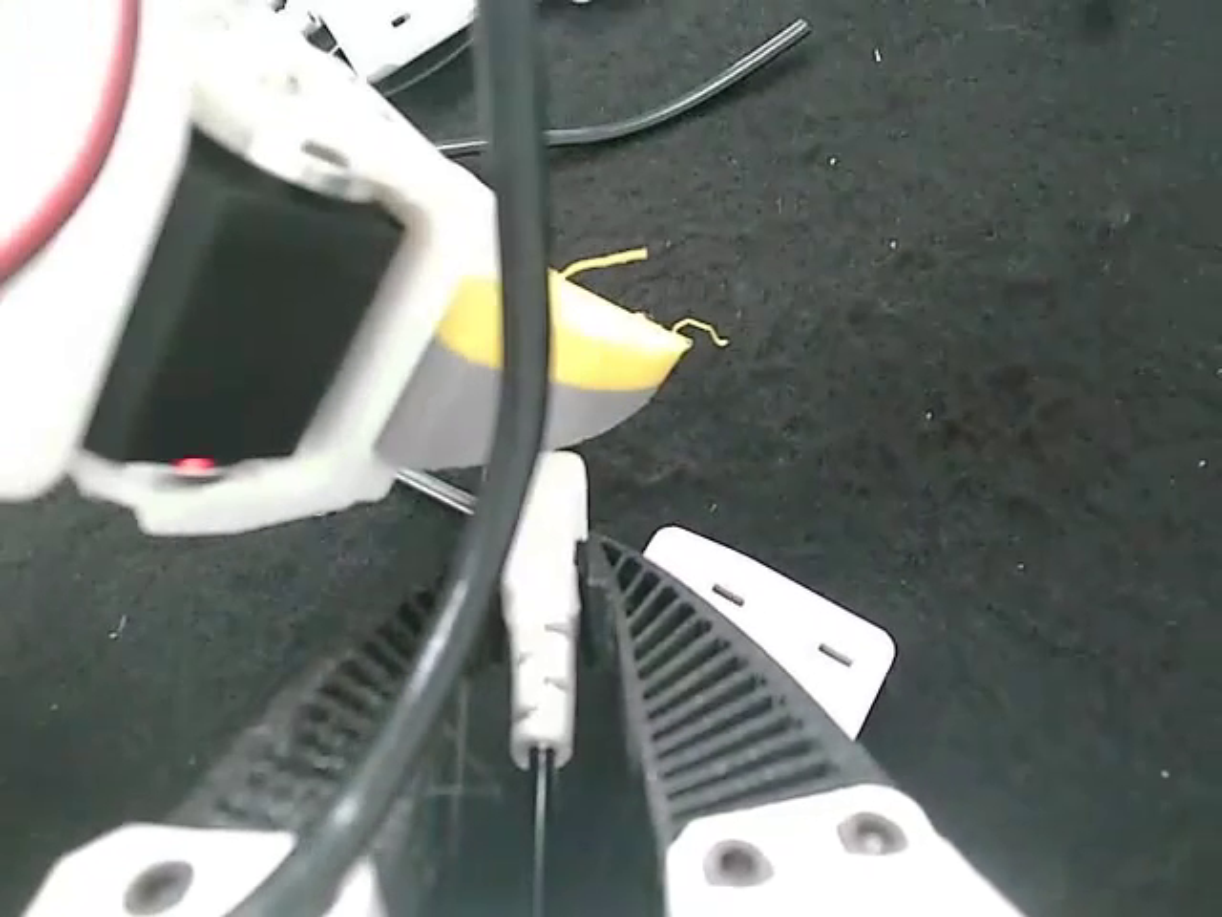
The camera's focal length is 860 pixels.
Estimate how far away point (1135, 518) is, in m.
0.184
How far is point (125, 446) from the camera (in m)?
0.086
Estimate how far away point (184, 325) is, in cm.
8.3
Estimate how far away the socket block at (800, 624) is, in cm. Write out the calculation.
Physical size: about 4.2 cm
Endpoints: (698, 535), (877, 692)
Size in pixels = sqrt((877 - 698)^2 + (692 - 535)^2) = 238 px
Distance from the camera = focal length * physical size / size in pixels = 860 * 4.2 / 238 = 15.2 cm
